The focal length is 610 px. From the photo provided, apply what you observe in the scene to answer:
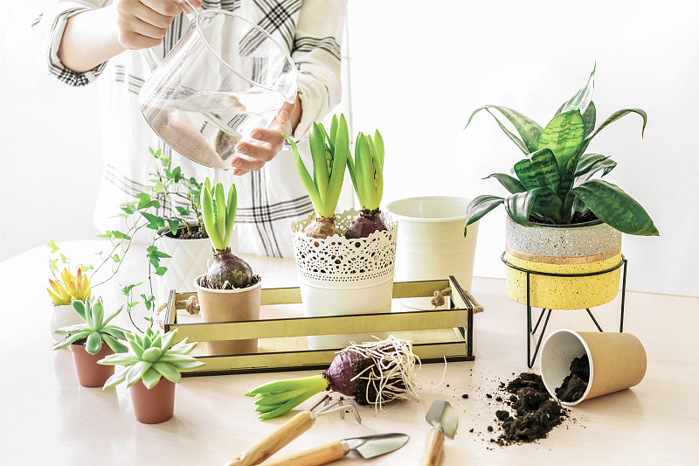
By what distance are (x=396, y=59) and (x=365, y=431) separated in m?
1.61

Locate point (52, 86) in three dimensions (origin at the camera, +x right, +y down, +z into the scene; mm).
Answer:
(-1004, -494, 2076)

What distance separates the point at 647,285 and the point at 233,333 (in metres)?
1.57

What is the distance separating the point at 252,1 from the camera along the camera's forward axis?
51.1 inches

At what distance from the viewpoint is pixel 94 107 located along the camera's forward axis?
2176mm

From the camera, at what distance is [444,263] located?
970 millimetres

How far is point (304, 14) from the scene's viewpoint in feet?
4.36

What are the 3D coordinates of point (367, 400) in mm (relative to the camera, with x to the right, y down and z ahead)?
(21, 197, 722)

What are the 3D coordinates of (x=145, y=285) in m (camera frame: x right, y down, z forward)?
(-0.38, 0.10, 1.13)

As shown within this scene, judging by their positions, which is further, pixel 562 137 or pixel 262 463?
pixel 562 137

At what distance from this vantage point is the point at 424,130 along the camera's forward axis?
82.3 inches

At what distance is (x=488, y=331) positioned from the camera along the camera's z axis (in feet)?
3.06

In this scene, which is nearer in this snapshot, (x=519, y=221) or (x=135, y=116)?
(x=519, y=221)

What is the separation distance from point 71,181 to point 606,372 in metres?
1.98

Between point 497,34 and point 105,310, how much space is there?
1440 millimetres

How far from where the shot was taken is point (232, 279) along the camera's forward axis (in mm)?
826

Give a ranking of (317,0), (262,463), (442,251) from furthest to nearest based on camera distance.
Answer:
(317,0)
(442,251)
(262,463)

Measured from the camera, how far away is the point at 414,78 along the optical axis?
205 cm

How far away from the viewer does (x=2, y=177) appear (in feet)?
6.58

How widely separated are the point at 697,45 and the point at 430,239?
1.22 metres

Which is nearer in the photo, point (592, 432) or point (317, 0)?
point (592, 432)

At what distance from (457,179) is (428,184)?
11cm

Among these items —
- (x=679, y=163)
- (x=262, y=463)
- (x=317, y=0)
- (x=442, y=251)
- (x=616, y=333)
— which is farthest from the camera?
(x=679, y=163)
